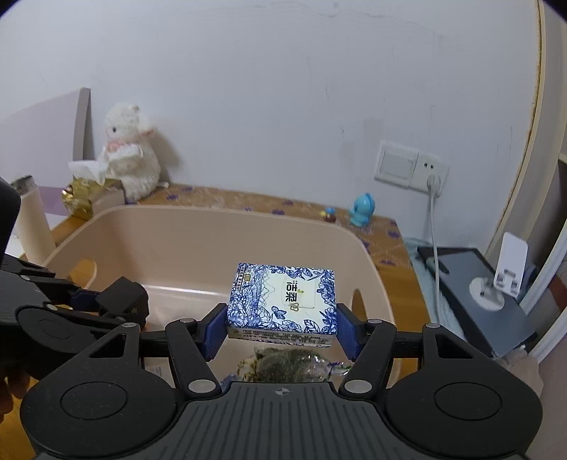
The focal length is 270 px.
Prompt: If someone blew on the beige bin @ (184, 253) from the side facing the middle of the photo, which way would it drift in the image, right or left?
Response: Left

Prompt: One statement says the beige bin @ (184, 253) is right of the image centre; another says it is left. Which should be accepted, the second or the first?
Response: The second

